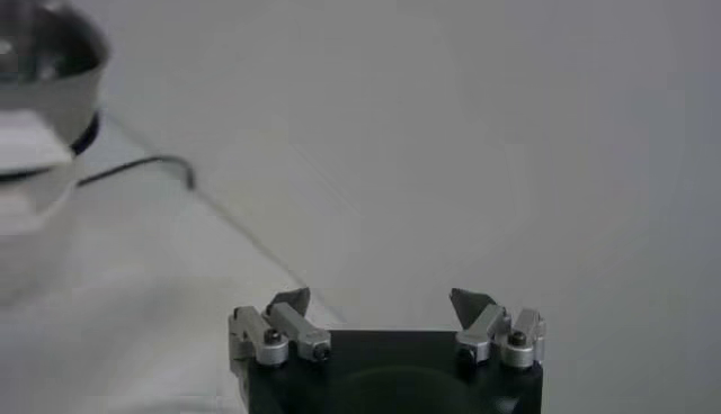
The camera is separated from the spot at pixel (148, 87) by 488 mm.
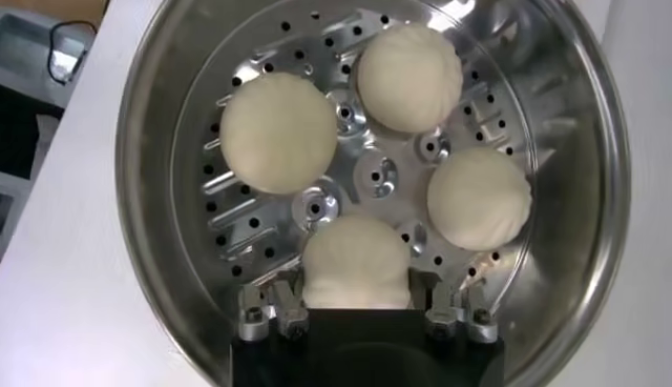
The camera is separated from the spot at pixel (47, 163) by 345 mm.
